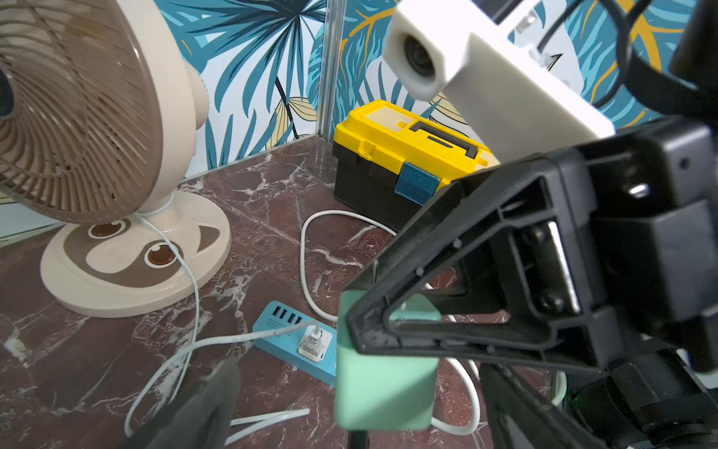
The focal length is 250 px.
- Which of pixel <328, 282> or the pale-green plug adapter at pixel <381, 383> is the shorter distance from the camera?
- The pale-green plug adapter at pixel <381, 383>
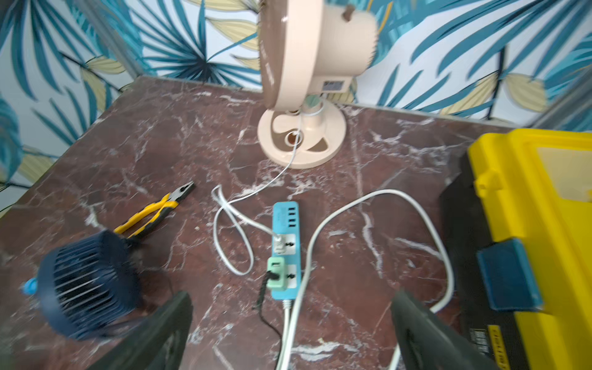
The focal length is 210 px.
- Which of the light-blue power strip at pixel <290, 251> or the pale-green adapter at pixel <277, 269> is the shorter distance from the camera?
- The pale-green adapter
